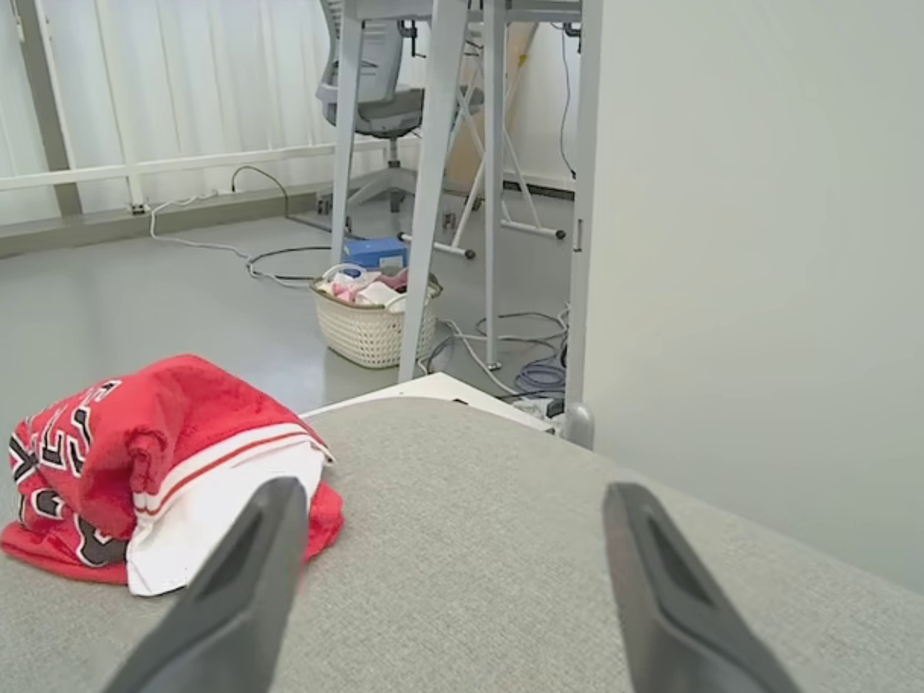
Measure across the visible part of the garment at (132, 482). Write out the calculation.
Physical span ≈ 18.0 cm
Endpoints: (19, 509), (319, 440)
Span in pixels = √((319 - 19)² + (509 - 440)²) = 308 px
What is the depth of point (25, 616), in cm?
39.7
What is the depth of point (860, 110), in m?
0.52
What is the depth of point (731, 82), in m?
0.60
